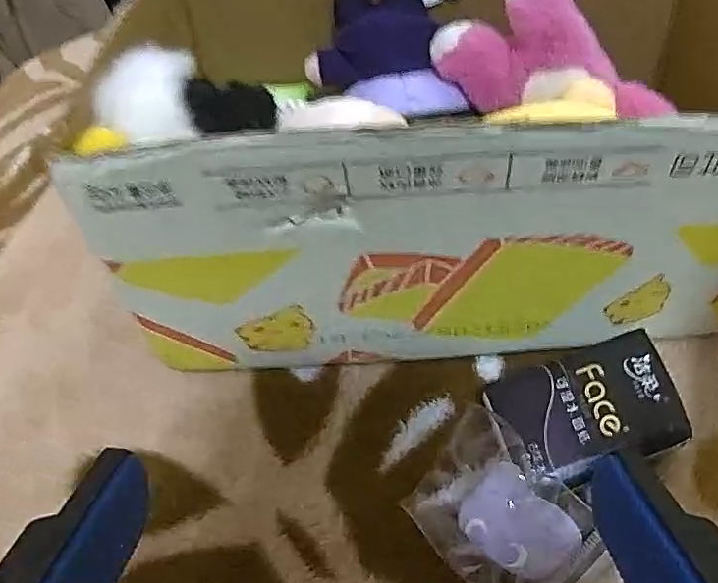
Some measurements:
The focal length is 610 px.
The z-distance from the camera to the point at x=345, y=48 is 234 mm.
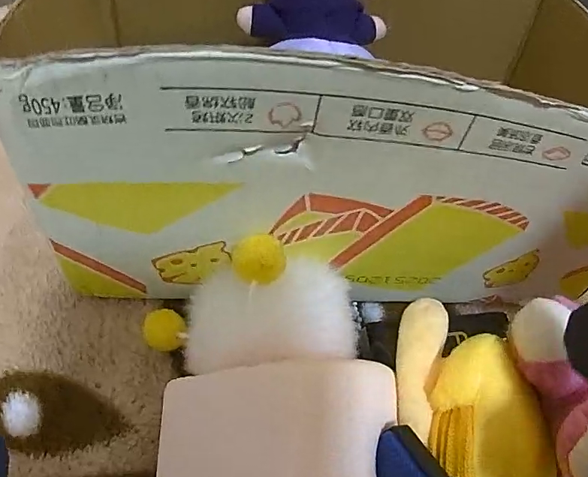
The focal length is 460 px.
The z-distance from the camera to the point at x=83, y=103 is 96 mm.
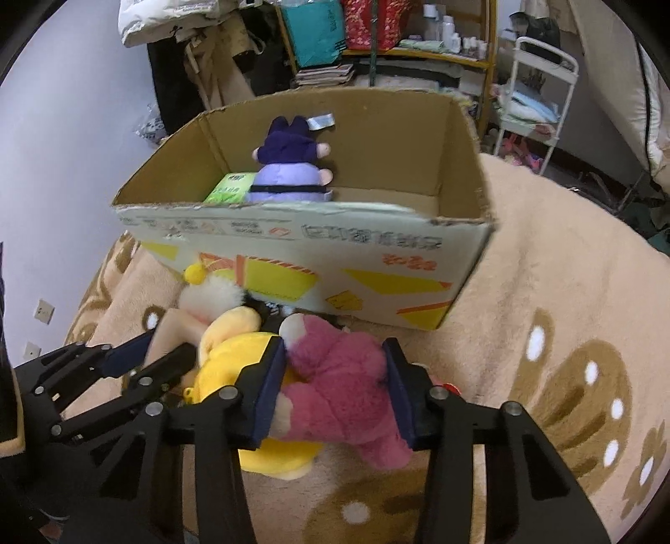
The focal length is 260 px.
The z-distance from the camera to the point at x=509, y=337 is 159 mm.
